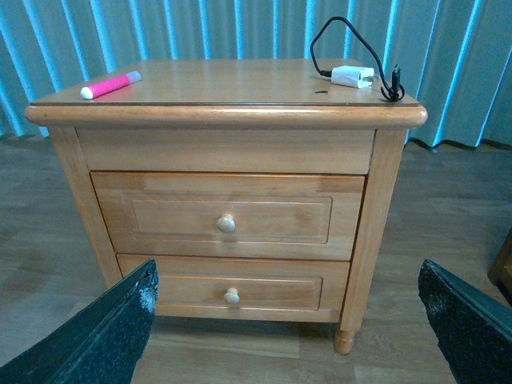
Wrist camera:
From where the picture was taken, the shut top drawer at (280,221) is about 452 millimeters away.
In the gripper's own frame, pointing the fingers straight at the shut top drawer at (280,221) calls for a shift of 25 millimeters to the right and 188 millimeters down.
